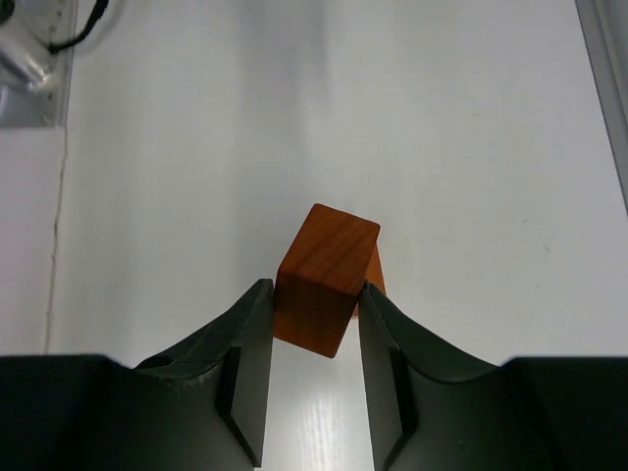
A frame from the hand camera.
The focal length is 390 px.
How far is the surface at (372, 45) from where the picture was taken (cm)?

Somewhere near 52.0 cm.

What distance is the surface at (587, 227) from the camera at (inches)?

18.8 in or so.

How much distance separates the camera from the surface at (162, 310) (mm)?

Maybe 426 mm.

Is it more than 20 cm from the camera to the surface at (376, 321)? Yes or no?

No

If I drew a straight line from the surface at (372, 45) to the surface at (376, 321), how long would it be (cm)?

Roughly 50.6 cm.

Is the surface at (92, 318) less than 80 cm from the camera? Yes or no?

Yes

